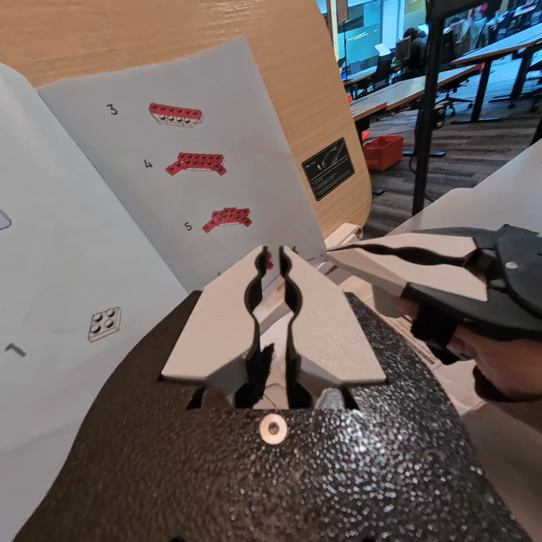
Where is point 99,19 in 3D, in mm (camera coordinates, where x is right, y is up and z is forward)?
(-92, 135, 122)

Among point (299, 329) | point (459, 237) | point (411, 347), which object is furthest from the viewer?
point (411, 347)

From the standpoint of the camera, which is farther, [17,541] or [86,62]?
[86,62]

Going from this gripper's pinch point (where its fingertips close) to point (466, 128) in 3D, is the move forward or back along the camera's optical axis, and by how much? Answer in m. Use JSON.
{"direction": "forward", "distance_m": 2.876}

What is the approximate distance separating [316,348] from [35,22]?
196mm

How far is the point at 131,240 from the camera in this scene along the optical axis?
0.118 m

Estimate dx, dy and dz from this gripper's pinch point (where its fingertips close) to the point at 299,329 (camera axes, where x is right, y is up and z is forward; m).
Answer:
(0.010, -0.035, -0.073)

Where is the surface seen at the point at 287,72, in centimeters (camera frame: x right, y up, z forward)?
(1.4, 16.9, 19.3)

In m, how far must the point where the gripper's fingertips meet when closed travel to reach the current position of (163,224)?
0.070

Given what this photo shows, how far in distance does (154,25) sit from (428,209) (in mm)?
575

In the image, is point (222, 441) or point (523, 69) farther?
point (523, 69)

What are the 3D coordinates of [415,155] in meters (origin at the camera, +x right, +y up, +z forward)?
(1.758, 1.410, 2.773)

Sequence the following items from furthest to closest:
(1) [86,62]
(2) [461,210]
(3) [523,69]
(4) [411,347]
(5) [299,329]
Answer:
(3) [523,69] > (2) [461,210] > (4) [411,347] > (1) [86,62] > (5) [299,329]

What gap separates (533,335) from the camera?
4.61 inches

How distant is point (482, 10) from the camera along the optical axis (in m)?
4.336

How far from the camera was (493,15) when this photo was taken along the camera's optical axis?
4.216m

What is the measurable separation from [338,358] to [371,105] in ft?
7.460

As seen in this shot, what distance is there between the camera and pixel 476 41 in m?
4.222

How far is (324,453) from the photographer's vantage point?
0.151 feet

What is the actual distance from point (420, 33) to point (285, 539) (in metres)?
6.300

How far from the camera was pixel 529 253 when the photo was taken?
145mm

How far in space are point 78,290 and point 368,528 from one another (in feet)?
0.367

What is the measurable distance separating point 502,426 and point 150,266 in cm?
34.0

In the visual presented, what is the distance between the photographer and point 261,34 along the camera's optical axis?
0.579 ft

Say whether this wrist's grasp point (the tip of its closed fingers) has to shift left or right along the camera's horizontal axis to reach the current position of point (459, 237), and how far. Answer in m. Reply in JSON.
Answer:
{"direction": "right", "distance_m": 0.139}

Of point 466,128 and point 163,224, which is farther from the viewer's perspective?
point 466,128

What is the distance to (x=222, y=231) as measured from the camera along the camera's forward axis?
0.168 meters
